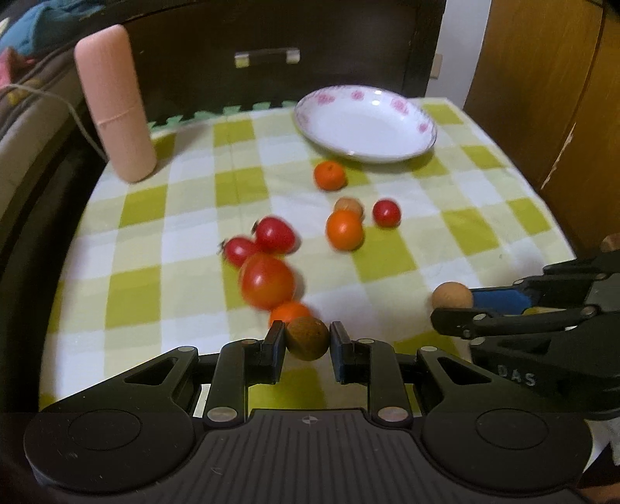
Need to know the nearer one: the orange at (343,228) or the yellowish fruit at (306,333). Format: JSON
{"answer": "yellowish fruit"}
Ignore everything else; how wide is the orange at (343,228), in mm? Format: JSON
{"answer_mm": 32}
Please report the distance between the lens and the red fruit at (386,212). (Unit: mm) Format: JSON
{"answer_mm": 262}
